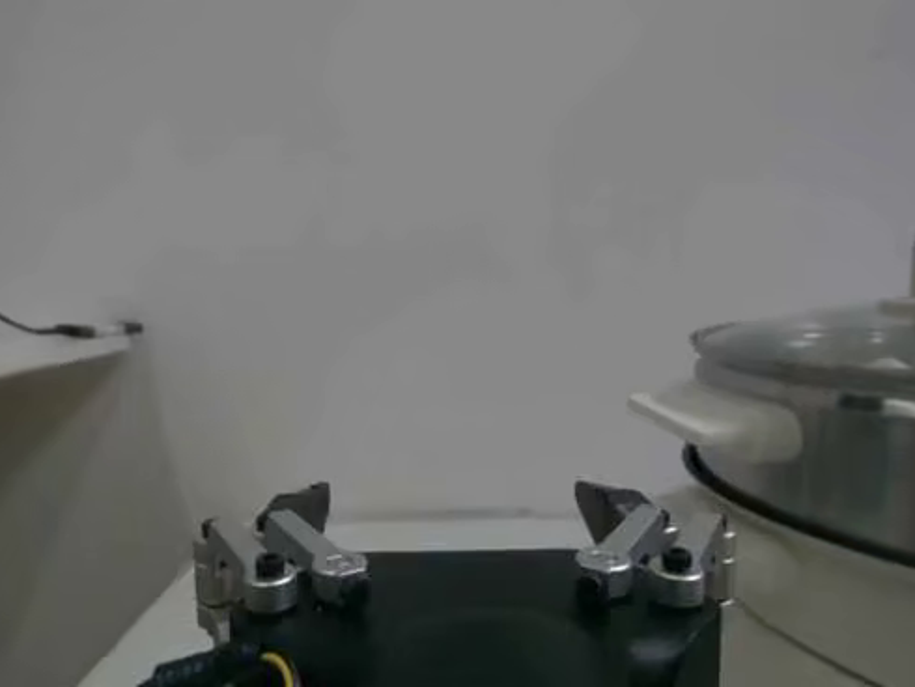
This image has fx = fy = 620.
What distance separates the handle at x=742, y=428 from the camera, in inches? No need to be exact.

10 inches.

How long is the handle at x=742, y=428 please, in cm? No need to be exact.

About 8 centimeters, I think.

